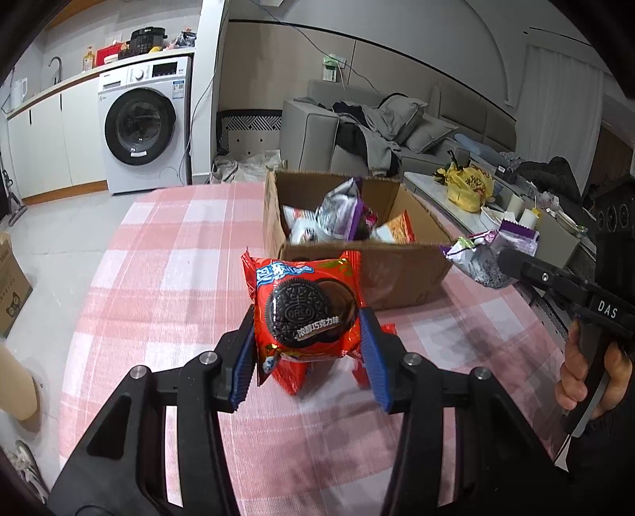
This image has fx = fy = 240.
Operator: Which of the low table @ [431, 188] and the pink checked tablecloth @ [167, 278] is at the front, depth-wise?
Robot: The pink checked tablecloth is closer.
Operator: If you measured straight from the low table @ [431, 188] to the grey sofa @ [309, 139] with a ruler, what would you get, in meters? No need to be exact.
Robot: Around 1.0 m.
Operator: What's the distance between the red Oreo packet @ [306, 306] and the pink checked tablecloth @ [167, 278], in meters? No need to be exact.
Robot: Straight line: 0.4 m.
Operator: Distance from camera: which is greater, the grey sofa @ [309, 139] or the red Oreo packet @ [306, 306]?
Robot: Probably the grey sofa.
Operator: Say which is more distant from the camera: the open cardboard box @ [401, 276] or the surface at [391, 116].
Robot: The surface at [391, 116] sits farther back.
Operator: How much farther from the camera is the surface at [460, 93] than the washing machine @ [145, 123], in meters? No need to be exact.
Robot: The gap is 1.0 m.
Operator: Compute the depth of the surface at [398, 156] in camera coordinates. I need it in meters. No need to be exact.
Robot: Maybe 2.1 m.
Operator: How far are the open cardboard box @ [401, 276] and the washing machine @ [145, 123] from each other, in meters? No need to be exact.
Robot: Looks like 2.3 m.
